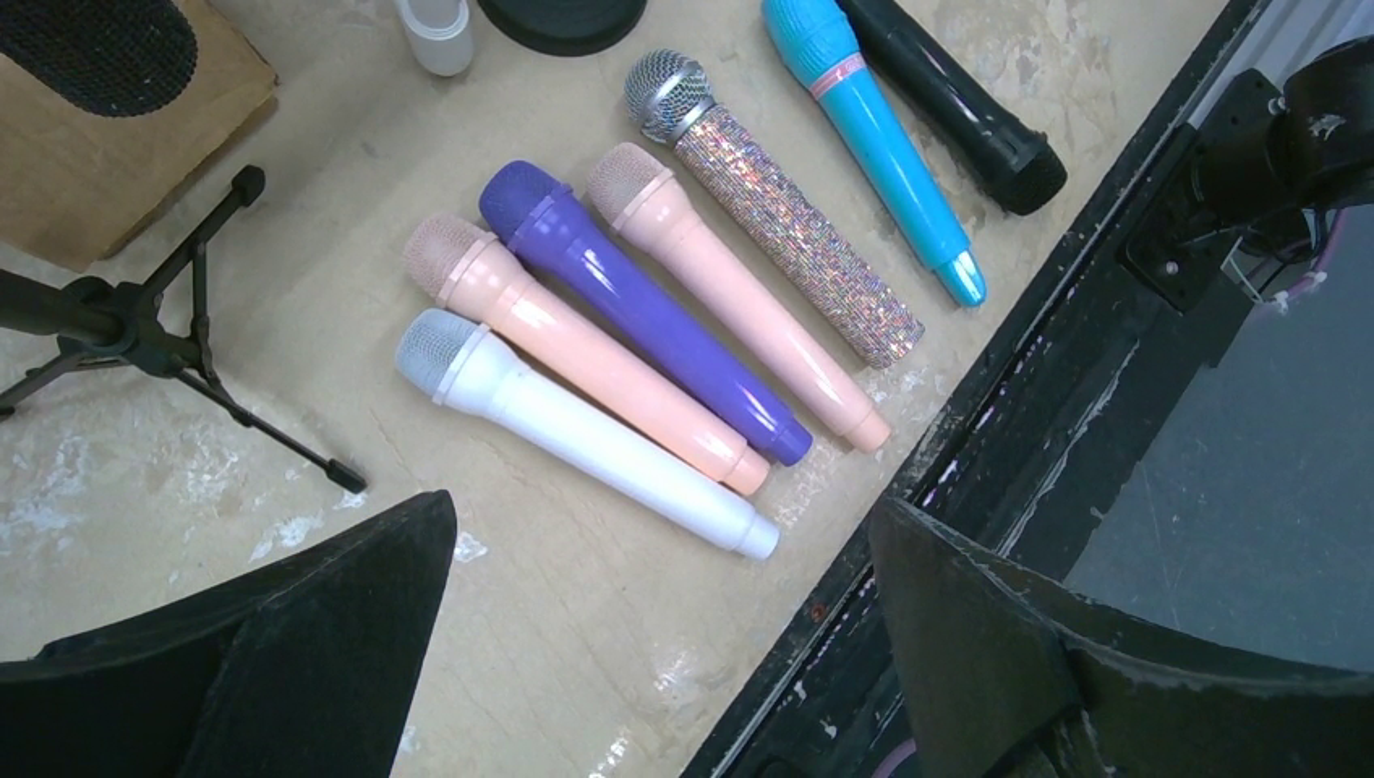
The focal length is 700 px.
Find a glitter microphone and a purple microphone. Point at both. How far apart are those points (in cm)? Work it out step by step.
Glitter microphone: at (679, 117), depth ≈ 39.7 cm
Purple microphone: at (546, 227), depth ≈ 37.4 cm
Difference across the image ≈ 9.8 cm
Depth difference = 39.7 - 37.4 = 2.3 cm
Distance = sqrt(difference across the image^2 + depth difference^2) = sqrt(9.8^2 + 2.3^2) = 10.1 cm
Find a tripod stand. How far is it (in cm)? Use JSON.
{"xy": [98, 315], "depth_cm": 27.3}
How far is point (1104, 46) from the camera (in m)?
0.515
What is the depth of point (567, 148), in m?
0.423
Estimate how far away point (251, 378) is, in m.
0.376
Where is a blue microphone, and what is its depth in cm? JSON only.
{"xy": [851, 98], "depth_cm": 43.0}
